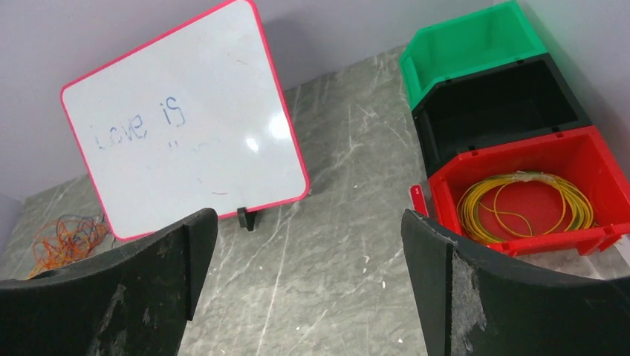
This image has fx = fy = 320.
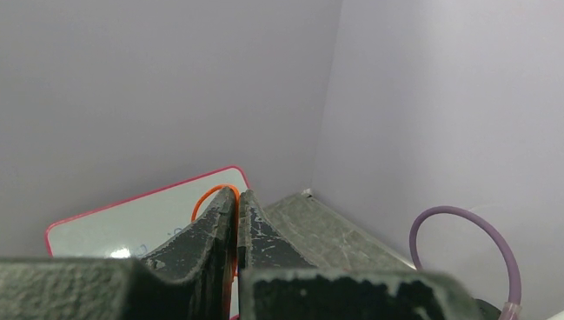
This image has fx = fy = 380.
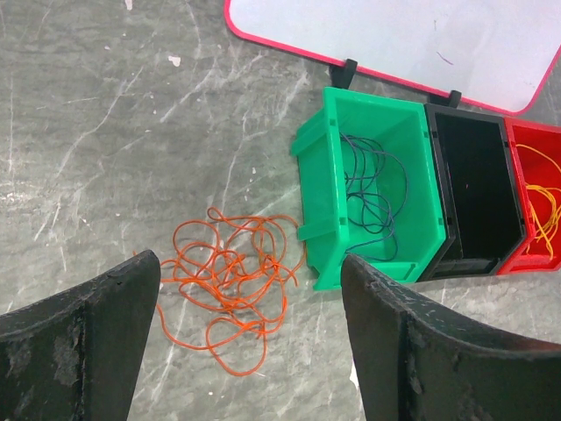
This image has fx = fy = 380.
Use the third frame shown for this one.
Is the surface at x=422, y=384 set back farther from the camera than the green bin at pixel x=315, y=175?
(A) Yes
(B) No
B
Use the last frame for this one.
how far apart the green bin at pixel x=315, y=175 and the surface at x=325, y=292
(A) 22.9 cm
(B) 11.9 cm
B
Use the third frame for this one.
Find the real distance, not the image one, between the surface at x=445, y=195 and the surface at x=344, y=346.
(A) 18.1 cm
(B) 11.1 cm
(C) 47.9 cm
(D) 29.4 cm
A
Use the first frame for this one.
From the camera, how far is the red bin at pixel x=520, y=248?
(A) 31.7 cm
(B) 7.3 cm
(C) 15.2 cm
A
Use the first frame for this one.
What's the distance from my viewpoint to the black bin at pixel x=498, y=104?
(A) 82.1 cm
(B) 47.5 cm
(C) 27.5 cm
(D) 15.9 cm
B
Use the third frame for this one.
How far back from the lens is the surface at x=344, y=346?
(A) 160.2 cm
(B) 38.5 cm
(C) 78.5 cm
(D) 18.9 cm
B
